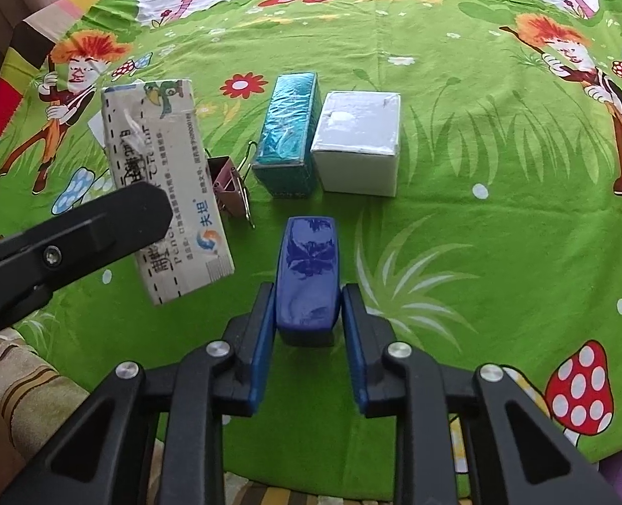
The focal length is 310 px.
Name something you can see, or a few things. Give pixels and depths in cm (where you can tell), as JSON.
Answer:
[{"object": "pink binder clip", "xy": [229, 189], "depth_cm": 15.2}, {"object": "striped cushion", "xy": [31, 390]}, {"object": "white cube box", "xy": [359, 144], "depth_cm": 13.1}, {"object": "teal box", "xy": [289, 134], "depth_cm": 14.4}, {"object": "green cartoon cloth", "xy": [482, 249], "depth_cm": 14.0}, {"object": "dark blue box", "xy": [309, 275], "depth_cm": 11.9}]

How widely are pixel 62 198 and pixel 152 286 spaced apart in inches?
8.39

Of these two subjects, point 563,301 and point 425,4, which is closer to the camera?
point 563,301

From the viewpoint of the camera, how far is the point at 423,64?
193mm

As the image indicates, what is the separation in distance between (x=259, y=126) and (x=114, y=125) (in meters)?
0.131

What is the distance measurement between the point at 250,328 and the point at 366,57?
0.708 feet

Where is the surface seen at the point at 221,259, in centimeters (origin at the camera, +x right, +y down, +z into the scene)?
(-3.1, 0.3, 10.4)

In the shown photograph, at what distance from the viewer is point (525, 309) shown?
12.5cm

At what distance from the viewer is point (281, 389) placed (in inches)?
5.28

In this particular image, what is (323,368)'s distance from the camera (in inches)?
5.31

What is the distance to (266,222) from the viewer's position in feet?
0.543

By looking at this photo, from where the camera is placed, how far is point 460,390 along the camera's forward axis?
2.78 inches

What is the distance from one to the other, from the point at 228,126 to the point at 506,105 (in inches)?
7.93

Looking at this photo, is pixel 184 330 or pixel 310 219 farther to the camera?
pixel 184 330

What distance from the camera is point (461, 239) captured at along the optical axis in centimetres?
14.4

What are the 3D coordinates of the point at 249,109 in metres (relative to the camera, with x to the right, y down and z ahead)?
(-0.045, -0.101, 0.201)

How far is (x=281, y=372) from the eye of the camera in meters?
0.137

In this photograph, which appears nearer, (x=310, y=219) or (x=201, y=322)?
(x=310, y=219)
